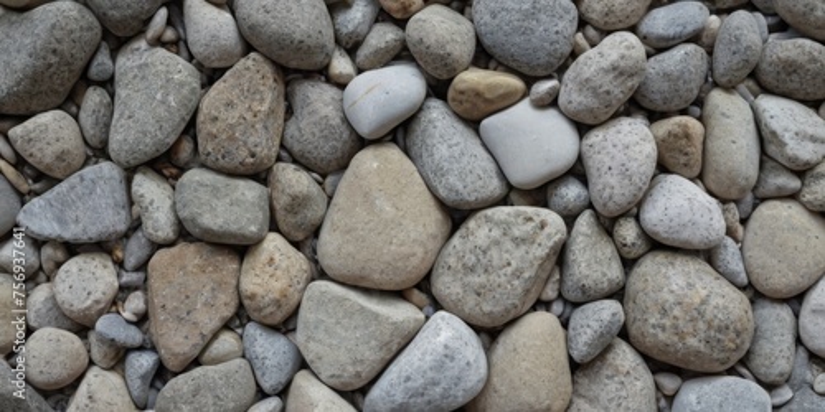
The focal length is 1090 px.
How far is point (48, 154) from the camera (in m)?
0.469
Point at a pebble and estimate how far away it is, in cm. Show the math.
Location: (381, 223)
Opposite edges: (372, 287), (395, 145)
Apparent size = √((395 − 372)² + (287 − 145)²) = 144 px
True size ≈ 6.2 cm
Depth = focal length × true size / apparent size = 1090 × 6.2 / 144 = 46.9 cm
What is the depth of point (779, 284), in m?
0.470
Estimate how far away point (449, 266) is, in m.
0.472
